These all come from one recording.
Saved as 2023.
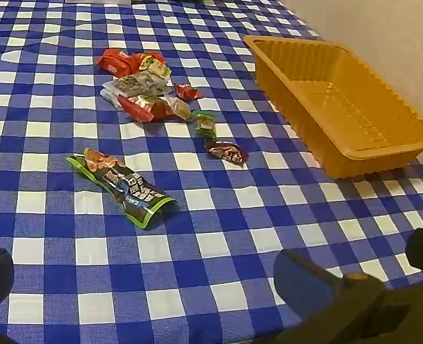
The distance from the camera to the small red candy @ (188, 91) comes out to 51.8 centimeters.
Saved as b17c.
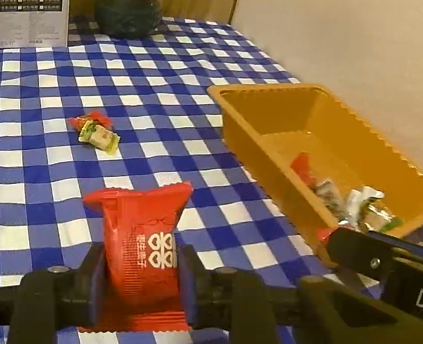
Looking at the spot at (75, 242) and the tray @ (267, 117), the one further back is the tray @ (267, 117).
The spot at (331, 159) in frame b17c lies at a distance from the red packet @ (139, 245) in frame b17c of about 44.8 centimeters.
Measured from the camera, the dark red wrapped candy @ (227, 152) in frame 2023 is 45.2 centimeters away.
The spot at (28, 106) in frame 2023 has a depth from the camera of 44.6 centimeters.
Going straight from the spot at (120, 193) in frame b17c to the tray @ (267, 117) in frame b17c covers 40.2 centimeters.
